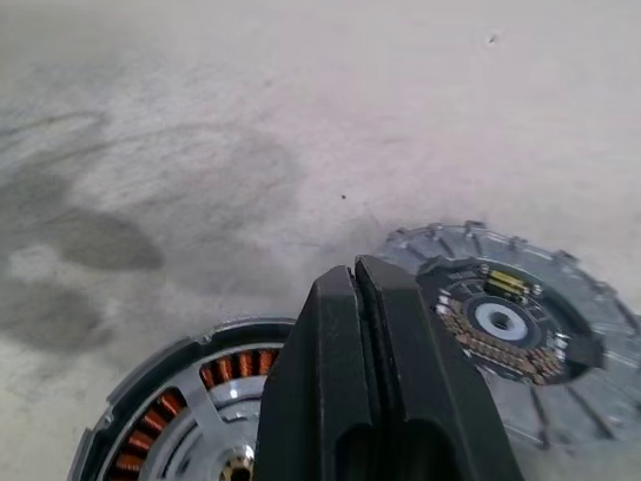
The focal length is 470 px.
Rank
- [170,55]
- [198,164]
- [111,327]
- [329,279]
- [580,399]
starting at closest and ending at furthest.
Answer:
[329,279]
[580,399]
[111,327]
[198,164]
[170,55]

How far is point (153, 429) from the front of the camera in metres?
0.126

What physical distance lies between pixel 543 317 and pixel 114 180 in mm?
208

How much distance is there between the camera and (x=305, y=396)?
0.207ft

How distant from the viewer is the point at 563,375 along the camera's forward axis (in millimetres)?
126

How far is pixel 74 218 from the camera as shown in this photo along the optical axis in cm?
22.3

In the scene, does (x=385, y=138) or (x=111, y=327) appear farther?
(x=385, y=138)

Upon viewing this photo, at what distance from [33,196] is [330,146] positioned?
0.158 meters

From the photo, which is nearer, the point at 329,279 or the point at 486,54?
the point at 329,279

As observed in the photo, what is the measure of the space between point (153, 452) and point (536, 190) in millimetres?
183

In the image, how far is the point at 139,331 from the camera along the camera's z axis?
173mm

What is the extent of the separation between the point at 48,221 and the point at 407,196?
17.3 cm

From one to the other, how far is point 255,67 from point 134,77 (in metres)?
0.086

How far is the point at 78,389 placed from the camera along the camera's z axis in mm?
158

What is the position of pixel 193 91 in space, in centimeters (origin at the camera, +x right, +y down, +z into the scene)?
(-8.1, -9.6, 29.6)

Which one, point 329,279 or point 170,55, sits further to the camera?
point 170,55

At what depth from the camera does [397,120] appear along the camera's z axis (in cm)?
25.3

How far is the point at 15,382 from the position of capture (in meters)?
0.162

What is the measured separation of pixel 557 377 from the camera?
126mm

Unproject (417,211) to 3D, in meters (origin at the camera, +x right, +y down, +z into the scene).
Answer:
(0.043, -0.013, 0.205)

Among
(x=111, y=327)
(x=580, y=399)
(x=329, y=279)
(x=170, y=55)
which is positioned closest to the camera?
(x=329, y=279)

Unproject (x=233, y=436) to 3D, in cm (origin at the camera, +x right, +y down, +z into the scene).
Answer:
(-2.3, 5.2, 12.3)

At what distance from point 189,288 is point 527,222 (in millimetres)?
143
